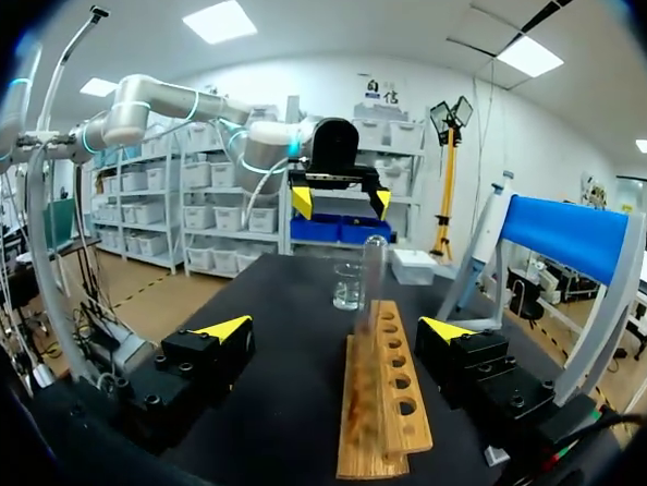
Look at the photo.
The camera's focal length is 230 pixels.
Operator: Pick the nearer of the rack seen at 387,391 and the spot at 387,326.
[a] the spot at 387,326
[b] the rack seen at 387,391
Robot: [b] the rack seen at 387,391
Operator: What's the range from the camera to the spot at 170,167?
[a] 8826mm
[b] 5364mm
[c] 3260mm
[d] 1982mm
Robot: [d] 1982mm
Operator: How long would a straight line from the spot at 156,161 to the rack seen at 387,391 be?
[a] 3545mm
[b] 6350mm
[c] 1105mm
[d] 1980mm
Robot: [a] 3545mm
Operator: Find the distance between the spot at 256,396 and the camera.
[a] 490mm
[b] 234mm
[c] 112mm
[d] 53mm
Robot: [b] 234mm
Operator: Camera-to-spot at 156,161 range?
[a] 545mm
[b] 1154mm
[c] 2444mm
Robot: [c] 2444mm
